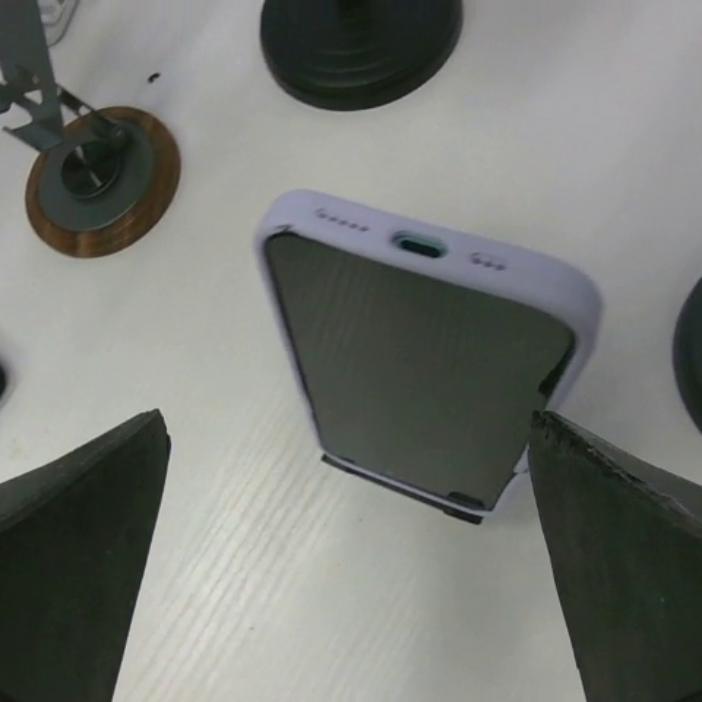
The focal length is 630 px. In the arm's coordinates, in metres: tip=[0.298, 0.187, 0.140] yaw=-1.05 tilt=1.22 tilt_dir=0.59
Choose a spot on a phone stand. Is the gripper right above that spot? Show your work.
Phone stand: at (357, 51)
Where the gripper would land: (399, 477)
Gap right in the image ≈ -0.018 m
Gap up in the image ≈ 0.221 m
Image right, in the arm's axes = (cos(yaw), sin(yaw)) = (cos(-1.05), sin(-1.05)) = (0.498, -0.867)
Image up, in the arm's axes = (-sin(yaw), cos(yaw)) = (0.867, 0.498)
Move = gap right × image right + gap up × image up = -0.018 × (0.498, -0.867) + 0.221 × (0.867, 0.498) = (0.183, 0.126) m
Target = tip + move = (0.298, 0.187) + (0.183, 0.126) = (0.481, 0.313) m
Length of the move = √(0.183² + 0.126²) = 0.222 m
Lined up (within 0.02 m)? 0.222 ≥ 0.02, so no
